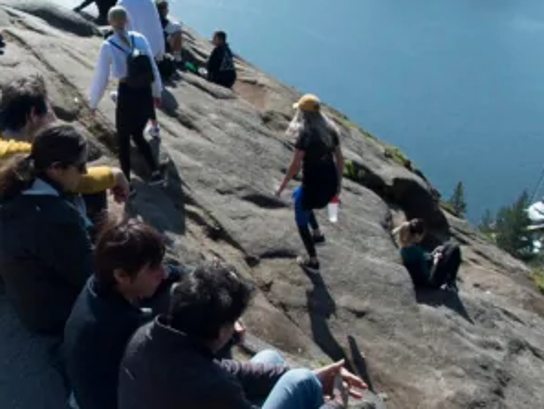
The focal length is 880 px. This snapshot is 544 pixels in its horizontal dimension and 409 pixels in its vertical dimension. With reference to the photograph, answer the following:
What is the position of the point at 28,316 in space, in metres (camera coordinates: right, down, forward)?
(-1.74, 0.80, 6.18)

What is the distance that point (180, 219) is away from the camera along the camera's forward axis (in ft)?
41.7

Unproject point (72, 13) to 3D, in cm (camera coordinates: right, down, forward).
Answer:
(-432, -411, 1894)

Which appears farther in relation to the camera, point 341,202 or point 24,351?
point 341,202

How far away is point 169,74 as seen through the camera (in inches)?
694

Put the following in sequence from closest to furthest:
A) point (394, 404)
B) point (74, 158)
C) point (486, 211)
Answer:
1. point (74, 158)
2. point (394, 404)
3. point (486, 211)

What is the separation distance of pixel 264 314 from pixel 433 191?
31.8 feet

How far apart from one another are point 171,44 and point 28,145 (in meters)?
12.4

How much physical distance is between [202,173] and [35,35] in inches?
201

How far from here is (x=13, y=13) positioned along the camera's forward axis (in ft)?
58.3

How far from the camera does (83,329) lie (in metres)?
4.95

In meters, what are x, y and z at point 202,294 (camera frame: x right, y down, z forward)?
(-0.34, 0.43, 4.21)

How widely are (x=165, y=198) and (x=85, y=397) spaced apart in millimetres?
7964

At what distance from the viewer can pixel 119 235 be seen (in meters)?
4.70

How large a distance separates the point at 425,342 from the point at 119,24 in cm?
605

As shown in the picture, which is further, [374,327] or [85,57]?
[85,57]

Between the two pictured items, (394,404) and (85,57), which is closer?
(394,404)

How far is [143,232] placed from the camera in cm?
473

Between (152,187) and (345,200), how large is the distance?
3963mm

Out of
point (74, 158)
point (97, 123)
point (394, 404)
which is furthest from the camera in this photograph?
point (97, 123)

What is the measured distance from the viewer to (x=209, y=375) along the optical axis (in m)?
4.23

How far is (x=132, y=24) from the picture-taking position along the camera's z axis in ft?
44.7

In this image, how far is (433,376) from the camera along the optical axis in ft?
39.5
